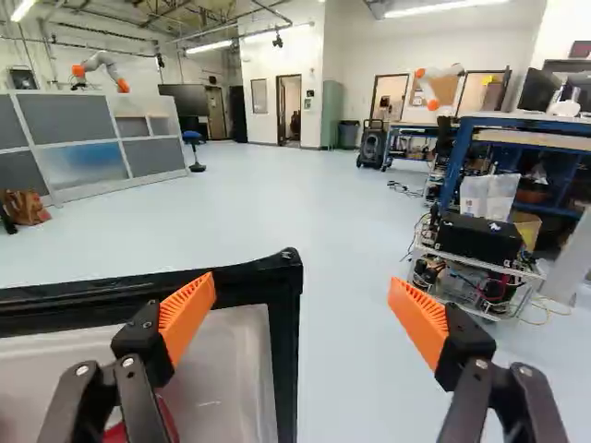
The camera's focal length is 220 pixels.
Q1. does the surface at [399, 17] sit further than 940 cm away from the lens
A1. No

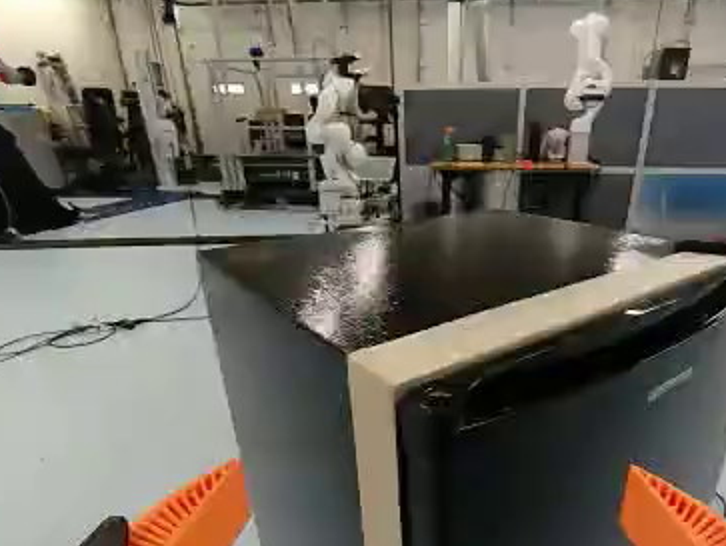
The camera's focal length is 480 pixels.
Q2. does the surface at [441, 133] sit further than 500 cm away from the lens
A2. No

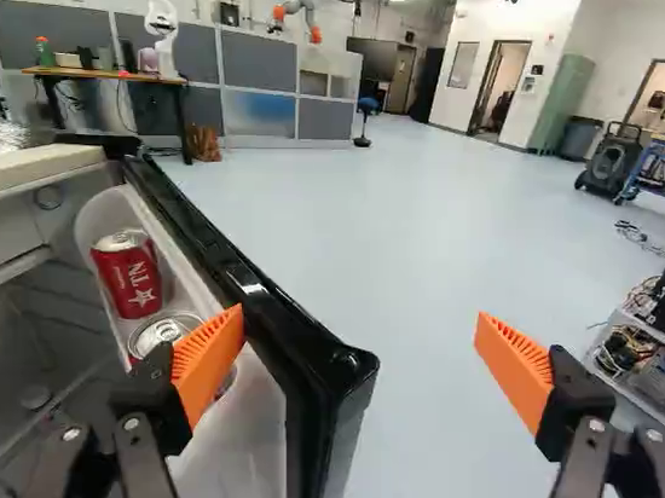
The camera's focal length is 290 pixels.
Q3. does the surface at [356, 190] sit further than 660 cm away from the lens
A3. No

